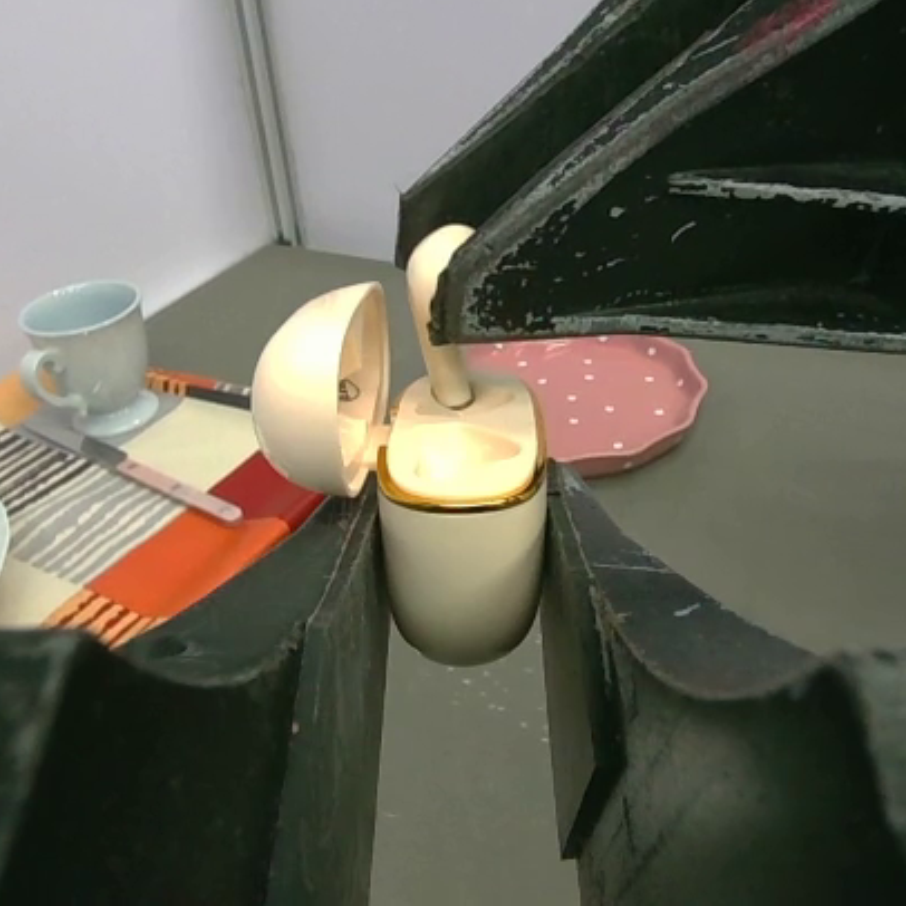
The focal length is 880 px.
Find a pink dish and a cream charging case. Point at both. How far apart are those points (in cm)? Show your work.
Pink dish: at (619, 398), depth ≈ 63.7 cm
Cream charging case: at (460, 471), depth ≈ 11.3 cm
Gap in the image plane ≈ 11.6 cm
Depth gap = 63.7 - 11.3 = 52.4 cm
Distance = √(gap in the image plane² + depth gap²) = √(11.6² + 52.4²) = 53.7 cm
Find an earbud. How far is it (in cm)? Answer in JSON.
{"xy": [451, 382], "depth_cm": 13.0}
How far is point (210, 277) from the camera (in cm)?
89.6
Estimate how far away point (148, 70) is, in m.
0.814
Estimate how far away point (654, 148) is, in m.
0.119
